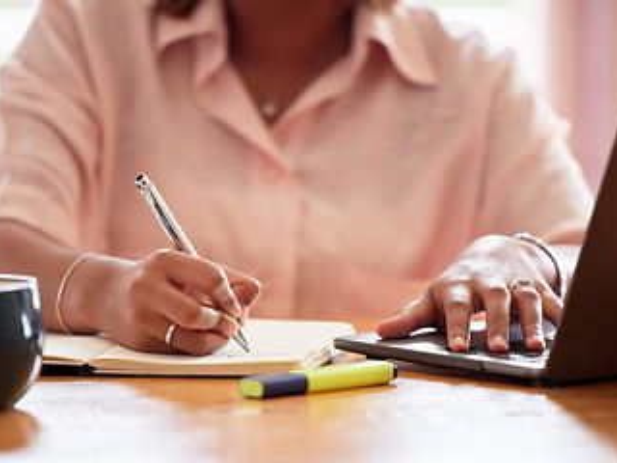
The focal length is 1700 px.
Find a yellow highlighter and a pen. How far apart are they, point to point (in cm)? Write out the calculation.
Yellow highlighter: pixel (319, 379), depth: about 110.4 cm
Pen: pixel (174, 232), depth: about 124.9 cm
Difference in the image plane: about 13.7 cm
Depth difference = 124.9 - 110.4 = 14.5 cm
Straight-line distance = sqrt(difference in the image plane^2 + depth difference^2) = sqrt(13.7^2 + 14.5^2) = 19.9 cm
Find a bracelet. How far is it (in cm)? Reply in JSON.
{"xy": [62, 292], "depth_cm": 135.7}
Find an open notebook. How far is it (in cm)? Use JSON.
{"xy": [226, 361], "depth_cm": 118.0}
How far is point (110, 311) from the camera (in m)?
1.276
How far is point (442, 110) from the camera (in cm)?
191.5
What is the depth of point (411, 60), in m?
1.916
